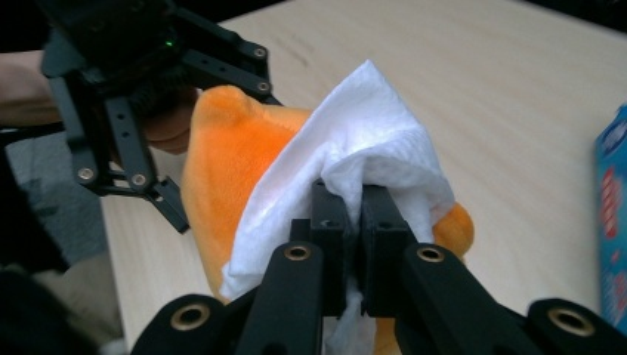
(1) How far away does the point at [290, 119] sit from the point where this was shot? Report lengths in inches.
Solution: around 5.1in
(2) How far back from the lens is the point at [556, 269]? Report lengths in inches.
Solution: around 8.3in
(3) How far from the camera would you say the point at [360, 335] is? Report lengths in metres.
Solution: around 0.079m
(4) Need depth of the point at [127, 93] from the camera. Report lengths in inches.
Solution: around 6.5in
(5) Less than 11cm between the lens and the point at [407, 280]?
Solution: yes
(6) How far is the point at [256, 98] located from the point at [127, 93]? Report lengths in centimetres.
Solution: around 6.6cm
